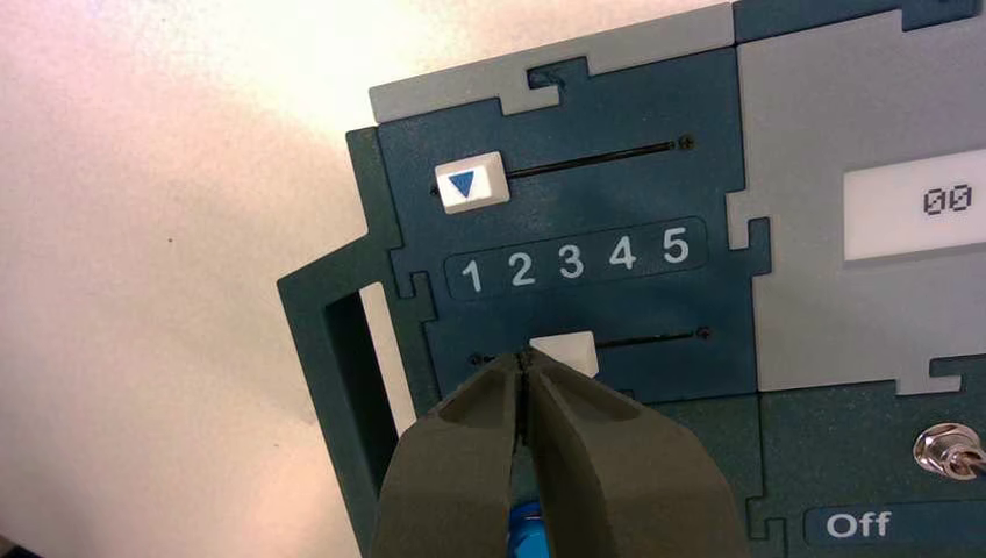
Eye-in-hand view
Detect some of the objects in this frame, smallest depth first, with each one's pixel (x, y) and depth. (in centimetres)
- white digital display: [940, 202]; 12.9 cm
- dark teal control panel: [751, 212]; 13.6 cm
- metal toggle switch: [954, 451]; 14.0 cm

